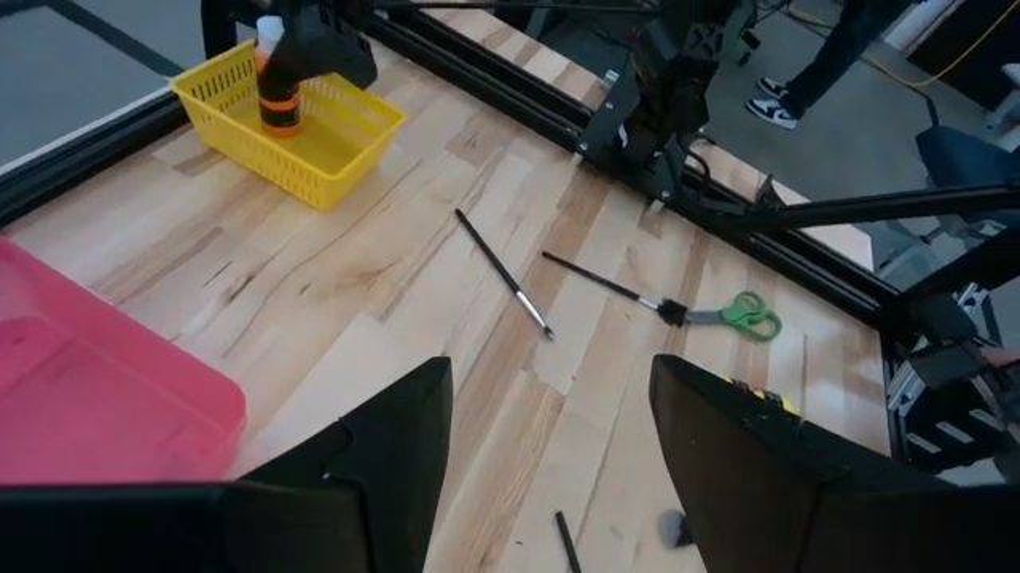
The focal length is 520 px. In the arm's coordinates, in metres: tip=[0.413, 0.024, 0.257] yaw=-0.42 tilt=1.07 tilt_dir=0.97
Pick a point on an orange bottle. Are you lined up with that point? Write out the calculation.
Orange bottle: at (276, 96)
Where the gripper would land if lowered vertically: below the image
Offset right in the image: about -0.162 m
Offset up in the image: about 0.350 m
Image right, in the arm's axes = (cos(yaw), sin(yaw)) = (cos(-0.42), sin(-0.42)) = (0.913, -0.408)
Image up, in the arm's axes = (-sin(yaw), cos(yaw)) = (0.408, 0.913)
Move = offset right * image right + offset up * image up = -0.162 * (0.913, -0.408) + 0.350 * (0.408, 0.913) = (-0.005, 0.386) m
Target = tip + move = (0.413, 0.024) + (-0.005, 0.386) = (0.408, 0.410) m
Length of the move = sqrt((-0.005)^2 + 0.386^2) = 0.386 m
Lined up (within 0.02 m)? 0.386 >= 0.02, so no
